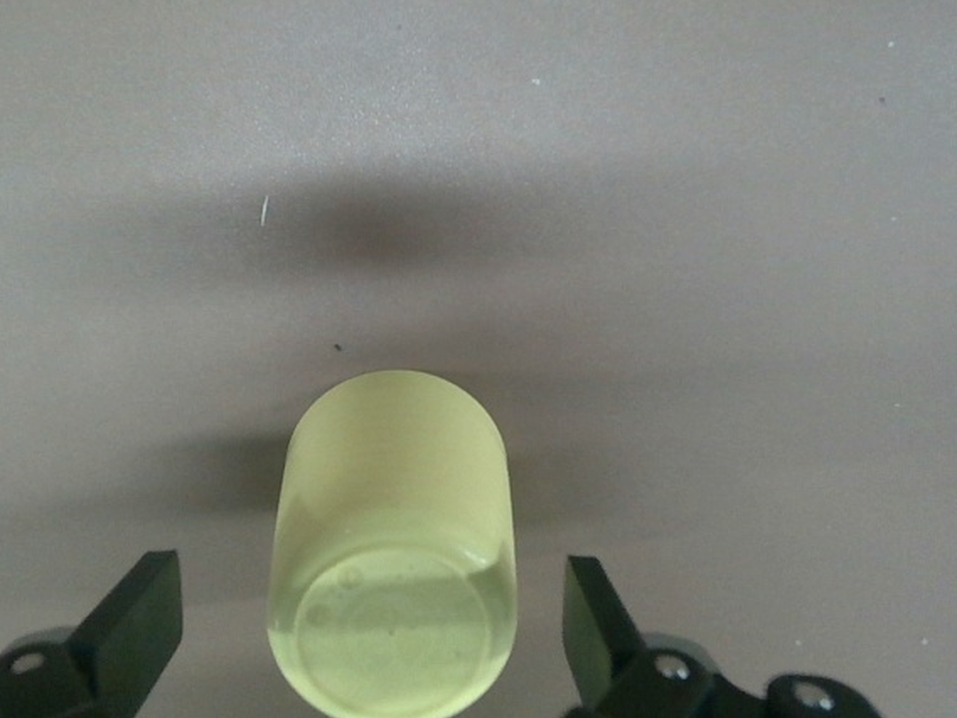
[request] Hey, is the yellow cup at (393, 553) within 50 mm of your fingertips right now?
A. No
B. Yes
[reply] B
